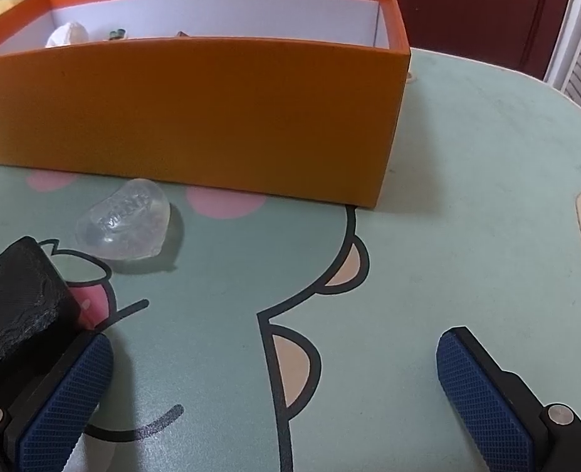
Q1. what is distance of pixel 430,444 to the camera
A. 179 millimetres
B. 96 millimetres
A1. B.

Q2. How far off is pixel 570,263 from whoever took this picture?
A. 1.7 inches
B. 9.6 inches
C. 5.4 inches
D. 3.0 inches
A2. C.

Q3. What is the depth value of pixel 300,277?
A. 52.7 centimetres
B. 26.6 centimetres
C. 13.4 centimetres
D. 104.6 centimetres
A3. C.

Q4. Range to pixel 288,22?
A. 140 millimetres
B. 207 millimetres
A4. B.

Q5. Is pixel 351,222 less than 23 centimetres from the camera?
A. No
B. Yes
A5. B.

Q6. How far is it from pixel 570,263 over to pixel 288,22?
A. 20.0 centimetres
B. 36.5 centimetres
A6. A.

